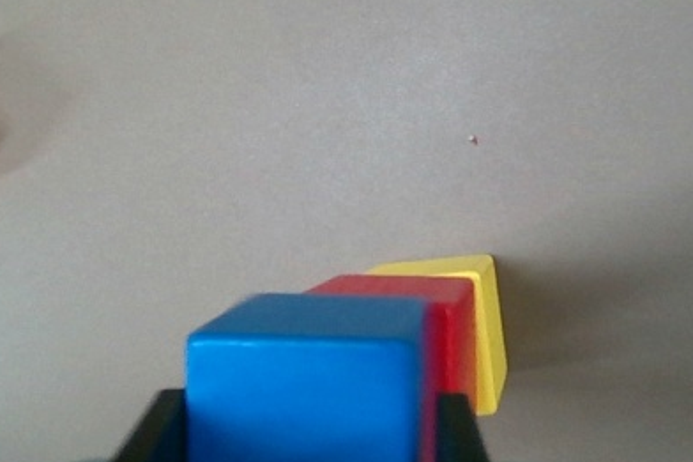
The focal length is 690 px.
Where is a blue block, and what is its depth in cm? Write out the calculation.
Position in the image: (304, 432)
Endpoints: (185, 425), (422, 437)
Apparent size = √((422 - 185)² + (437 - 425)²) = 237 px
Real size ≈ 4.8 cm
Depth = focal length × real size / apparent size = 690 × 4.8 / 237 = 14.0 cm
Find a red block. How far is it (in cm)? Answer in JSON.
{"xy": [451, 323], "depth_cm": 17.5}
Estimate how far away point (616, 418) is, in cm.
26.6
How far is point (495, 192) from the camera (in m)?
0.277
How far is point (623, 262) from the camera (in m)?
0.264
